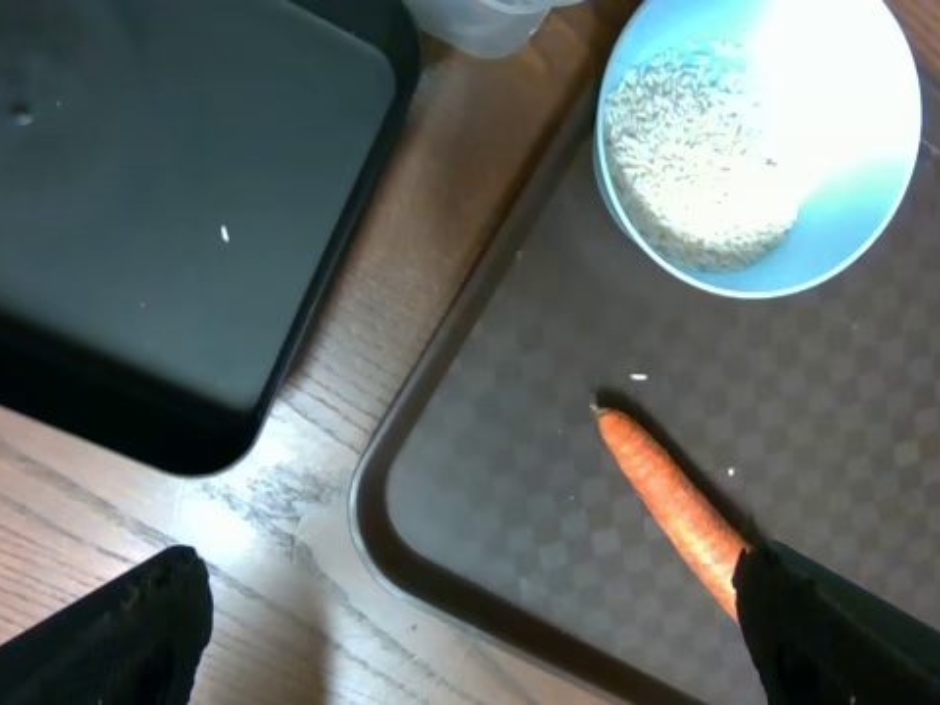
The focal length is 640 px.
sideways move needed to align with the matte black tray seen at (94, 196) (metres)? left by 0.149
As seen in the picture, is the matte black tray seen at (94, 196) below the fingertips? no
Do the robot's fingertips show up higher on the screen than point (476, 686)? yes
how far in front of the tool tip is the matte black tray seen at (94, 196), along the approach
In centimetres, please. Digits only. 18.1
